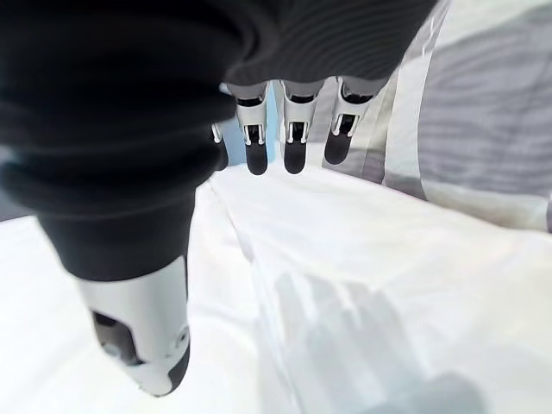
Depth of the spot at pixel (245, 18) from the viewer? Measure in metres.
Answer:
Approx. 0.052 m
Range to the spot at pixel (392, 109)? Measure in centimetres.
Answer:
Approx. 41.6 cm
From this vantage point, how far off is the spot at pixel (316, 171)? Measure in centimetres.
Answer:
Approx. 55.8 cm
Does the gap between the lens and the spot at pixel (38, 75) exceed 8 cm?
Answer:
Nope
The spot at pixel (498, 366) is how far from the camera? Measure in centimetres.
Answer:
Approx. 14.8 cm
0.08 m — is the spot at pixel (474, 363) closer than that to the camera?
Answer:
Nope
